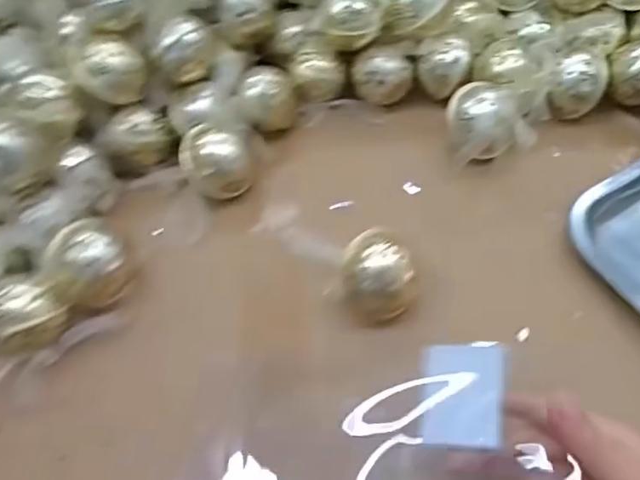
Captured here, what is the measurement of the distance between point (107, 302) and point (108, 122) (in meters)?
0.157

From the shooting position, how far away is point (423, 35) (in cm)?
47.6

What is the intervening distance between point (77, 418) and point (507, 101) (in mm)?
393

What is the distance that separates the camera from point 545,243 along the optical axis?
420 millimetres

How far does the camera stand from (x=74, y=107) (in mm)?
470

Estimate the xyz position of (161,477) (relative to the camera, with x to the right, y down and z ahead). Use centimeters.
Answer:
(-11.0, 16.6, 40.6)

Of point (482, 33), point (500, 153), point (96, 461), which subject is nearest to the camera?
point (96, 461)

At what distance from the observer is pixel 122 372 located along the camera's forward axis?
1.389ft

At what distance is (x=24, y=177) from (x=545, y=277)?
39.2cm

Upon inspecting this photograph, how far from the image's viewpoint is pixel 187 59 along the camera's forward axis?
18.75 inches

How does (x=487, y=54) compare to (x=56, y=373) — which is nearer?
(x=56, y=373)

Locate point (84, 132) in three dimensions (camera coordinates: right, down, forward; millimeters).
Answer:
(-191, -88, 478)

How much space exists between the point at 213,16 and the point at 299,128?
121 millimetres

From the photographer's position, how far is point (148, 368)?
427 mm

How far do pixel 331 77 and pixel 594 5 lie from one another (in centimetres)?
23.5

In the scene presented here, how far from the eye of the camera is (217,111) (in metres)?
0.479

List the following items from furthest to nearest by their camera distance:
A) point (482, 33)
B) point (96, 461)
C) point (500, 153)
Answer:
point (482, 33) > point (500, 153) > point (96, 461)

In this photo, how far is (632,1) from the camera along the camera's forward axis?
490mm

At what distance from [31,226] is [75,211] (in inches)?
1.23

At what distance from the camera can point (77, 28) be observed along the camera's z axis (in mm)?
488

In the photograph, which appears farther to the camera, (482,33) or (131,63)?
(482,33)

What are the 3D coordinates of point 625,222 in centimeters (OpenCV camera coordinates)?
(23.3, -1.3, 42.2)

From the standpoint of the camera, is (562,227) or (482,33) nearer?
(562,227)
